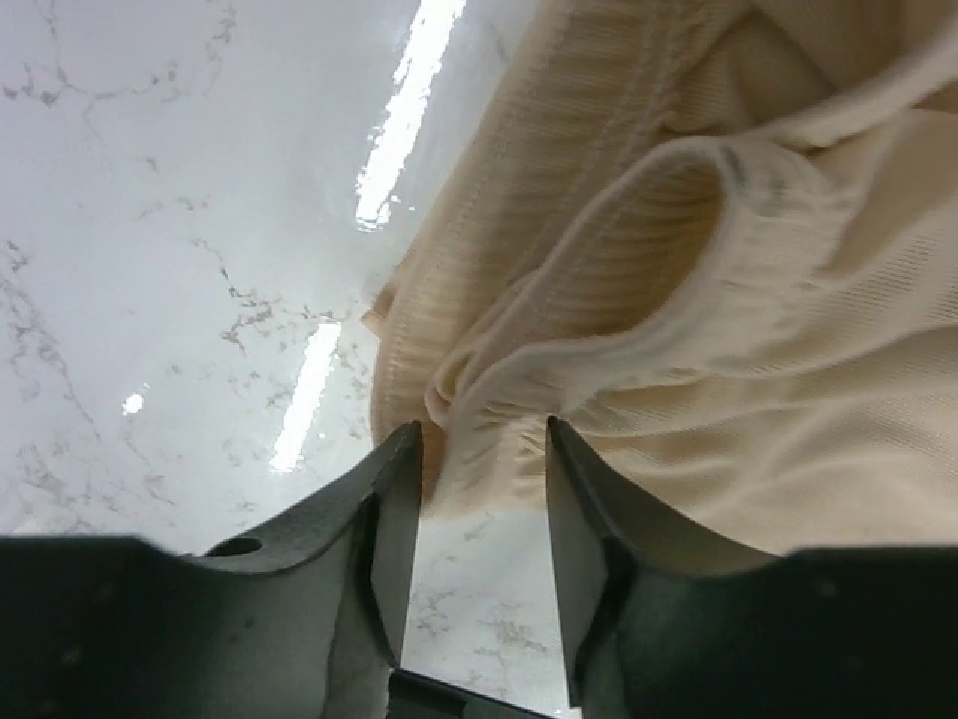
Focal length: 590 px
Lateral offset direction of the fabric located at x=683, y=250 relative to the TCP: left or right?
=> Going by the photo, right.
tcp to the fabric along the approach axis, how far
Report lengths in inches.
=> Still 0.9 inches.
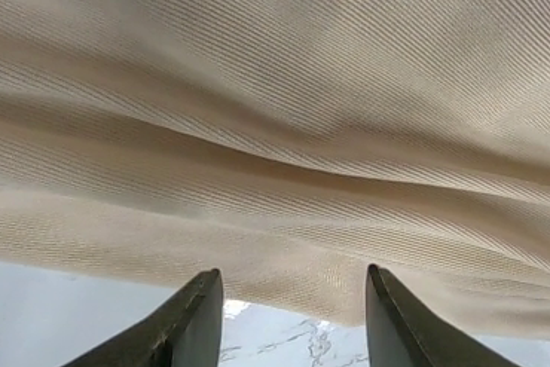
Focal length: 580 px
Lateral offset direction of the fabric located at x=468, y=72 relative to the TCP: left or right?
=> Going by the photo, right.
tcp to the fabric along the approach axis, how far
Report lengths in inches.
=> Still 1.8 inches.
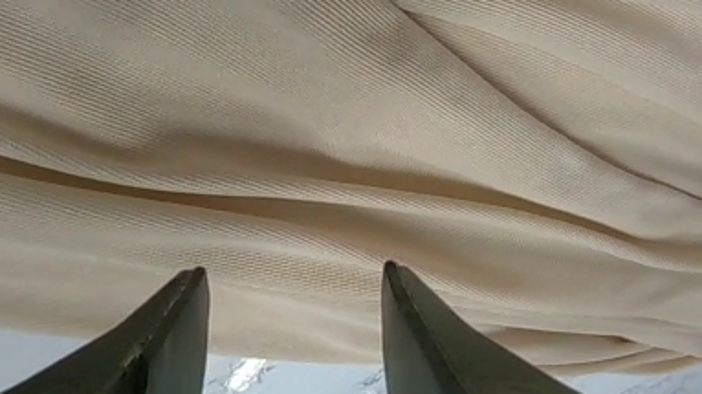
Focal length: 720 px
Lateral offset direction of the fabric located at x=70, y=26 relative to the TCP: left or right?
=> Going by the photo, left.
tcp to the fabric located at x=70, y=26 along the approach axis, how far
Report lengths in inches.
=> Still 2.1 inches.
